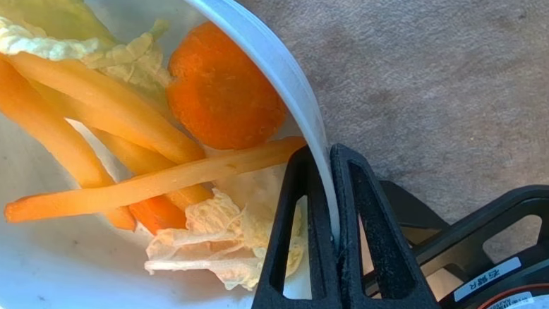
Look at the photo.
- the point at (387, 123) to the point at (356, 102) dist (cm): 6.2
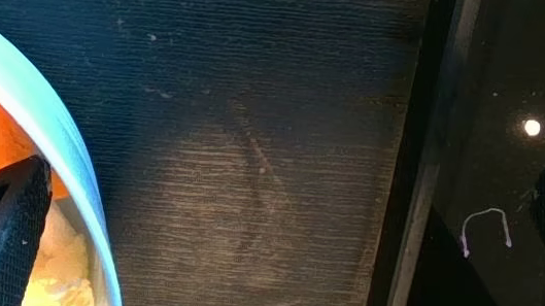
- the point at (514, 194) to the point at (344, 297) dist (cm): 4.9
